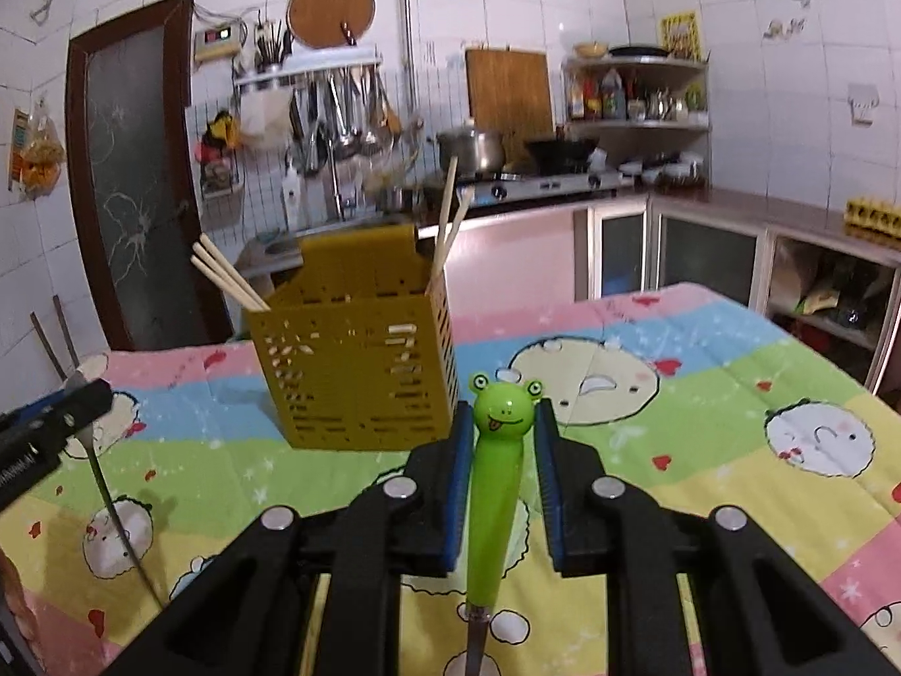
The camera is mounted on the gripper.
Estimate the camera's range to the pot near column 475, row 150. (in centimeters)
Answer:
around 134.0 centimeters
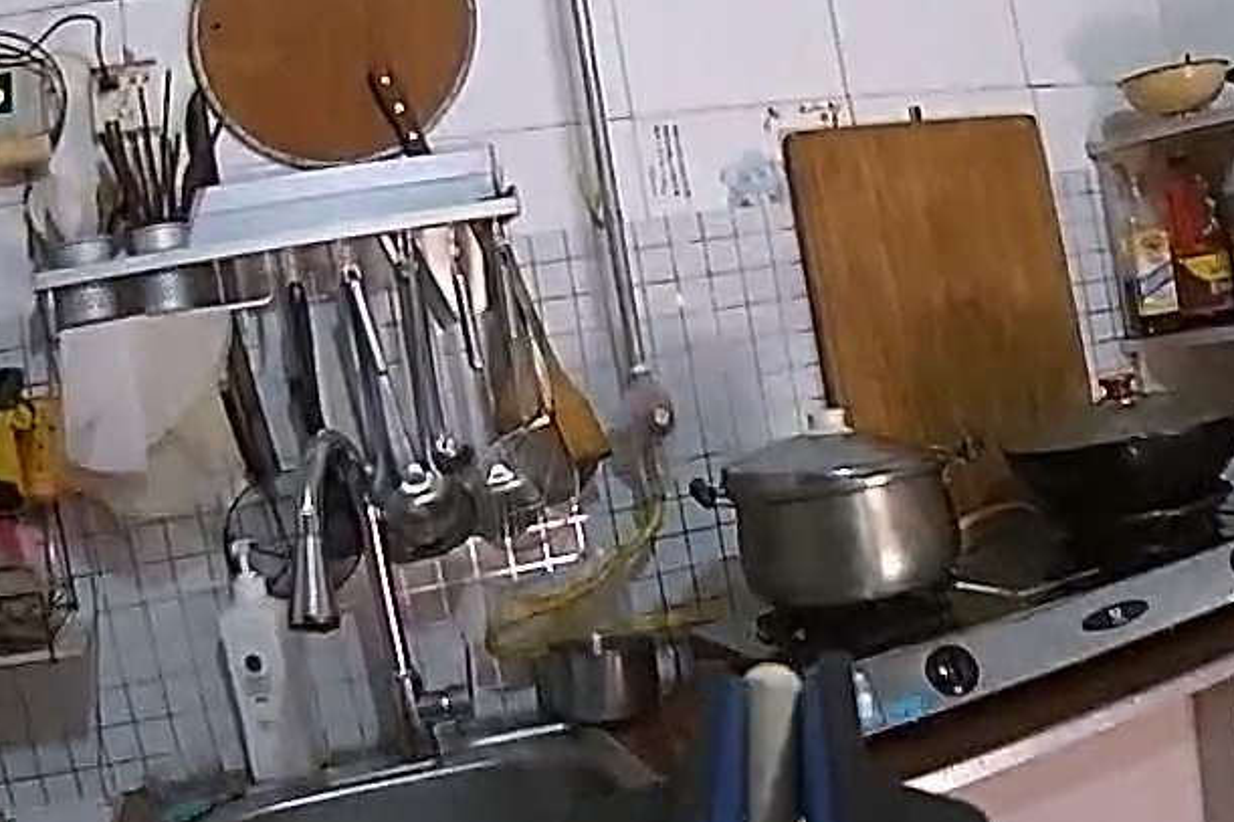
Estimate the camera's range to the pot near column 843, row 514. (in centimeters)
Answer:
around 128.9 centimeters
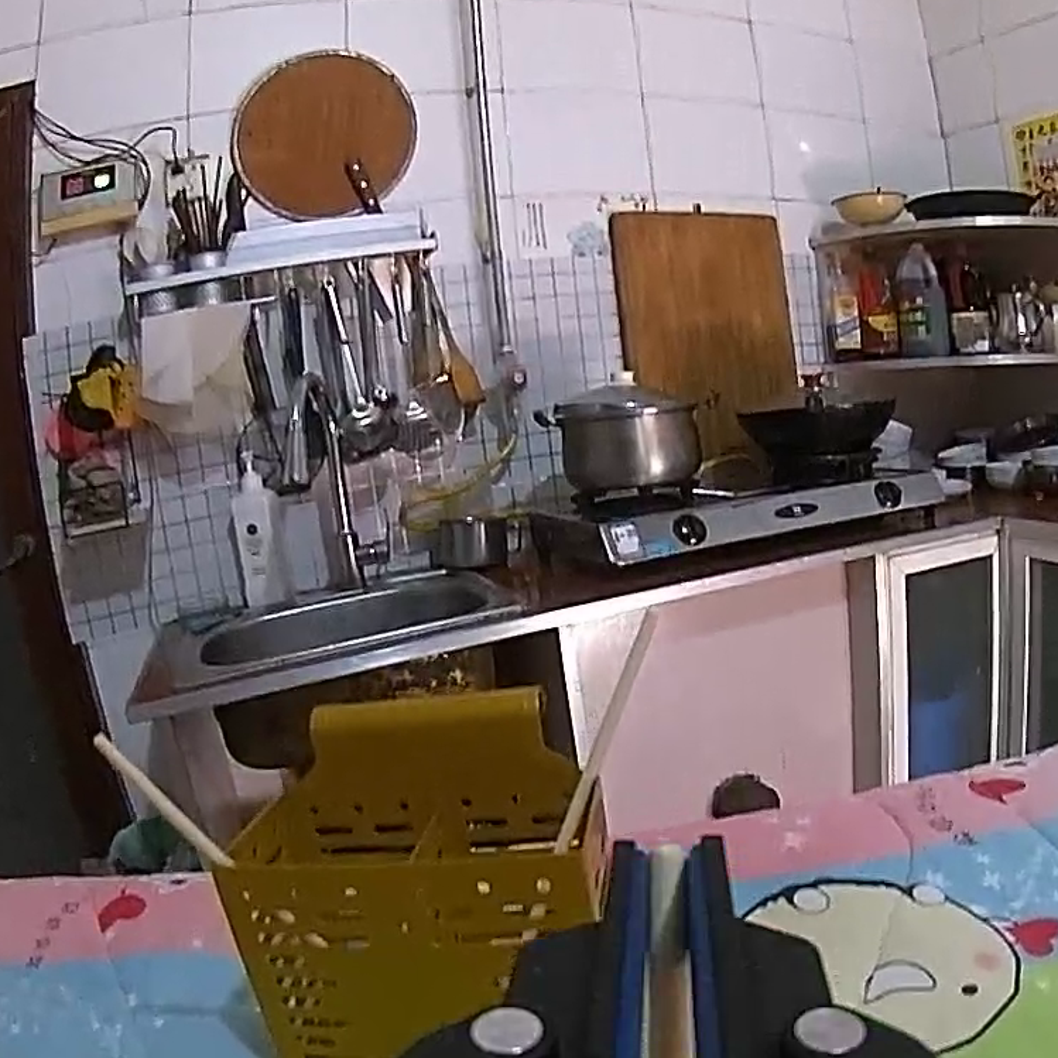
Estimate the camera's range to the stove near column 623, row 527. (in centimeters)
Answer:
around 133.5 centimeters
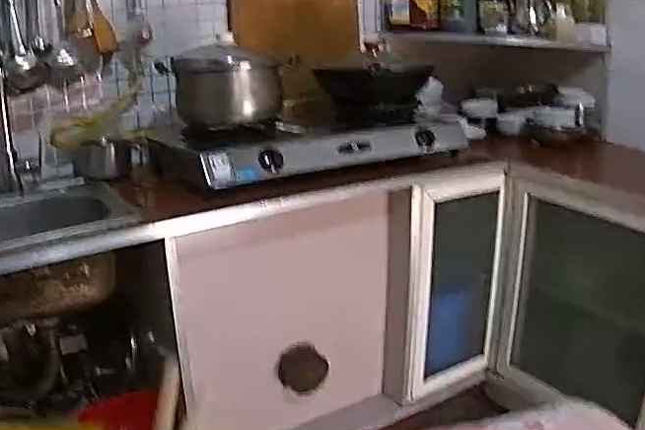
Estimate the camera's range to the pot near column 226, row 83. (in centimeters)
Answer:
around 124.1 centimeters
